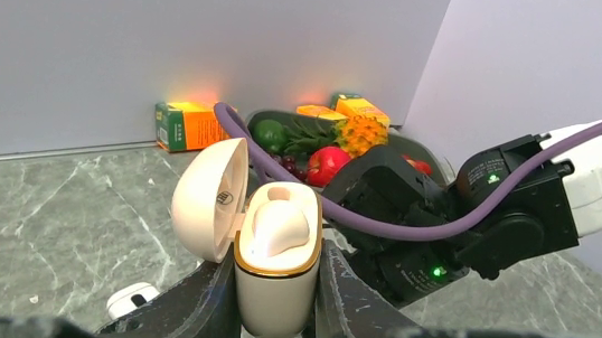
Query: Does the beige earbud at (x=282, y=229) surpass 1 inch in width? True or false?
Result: False.
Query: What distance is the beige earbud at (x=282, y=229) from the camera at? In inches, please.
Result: It's roughly 4.3 inches from the lens.
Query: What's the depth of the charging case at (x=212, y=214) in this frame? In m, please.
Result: About 0.102 meters.
